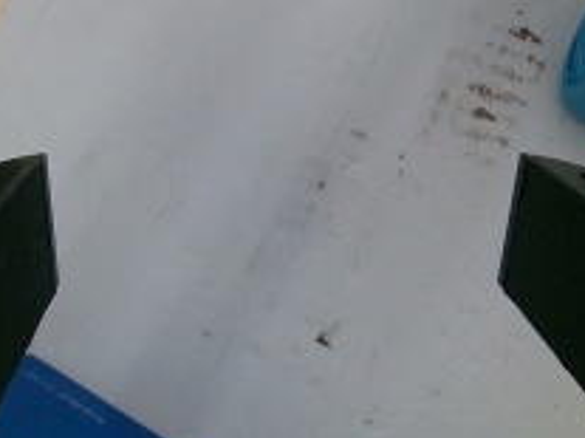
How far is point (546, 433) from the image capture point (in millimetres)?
298

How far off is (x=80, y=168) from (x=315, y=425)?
17.7cm

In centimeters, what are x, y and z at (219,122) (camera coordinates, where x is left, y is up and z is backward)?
(3.9, 5.0, -31.7)

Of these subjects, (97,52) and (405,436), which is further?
(97,52)

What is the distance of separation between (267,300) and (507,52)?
0.171 metres

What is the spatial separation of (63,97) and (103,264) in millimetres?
94

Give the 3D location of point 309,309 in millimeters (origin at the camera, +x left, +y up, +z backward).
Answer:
(-7, -44, -307)

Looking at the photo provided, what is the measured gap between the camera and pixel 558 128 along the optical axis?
30.8cm

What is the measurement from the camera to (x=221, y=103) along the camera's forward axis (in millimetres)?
317

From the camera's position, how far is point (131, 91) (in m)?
0.321

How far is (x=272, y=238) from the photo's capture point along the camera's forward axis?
12.24 inches

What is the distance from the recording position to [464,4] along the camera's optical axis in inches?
12.38

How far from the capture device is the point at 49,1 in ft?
1.075

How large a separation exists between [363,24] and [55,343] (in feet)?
0.757

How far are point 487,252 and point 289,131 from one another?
112 mm

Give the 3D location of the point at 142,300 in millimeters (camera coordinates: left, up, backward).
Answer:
(77, -42, -312)

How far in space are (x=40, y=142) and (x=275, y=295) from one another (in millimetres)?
152

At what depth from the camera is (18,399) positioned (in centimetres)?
26.2

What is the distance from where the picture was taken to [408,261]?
307mm

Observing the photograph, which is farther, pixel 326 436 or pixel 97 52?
pixel 97 52
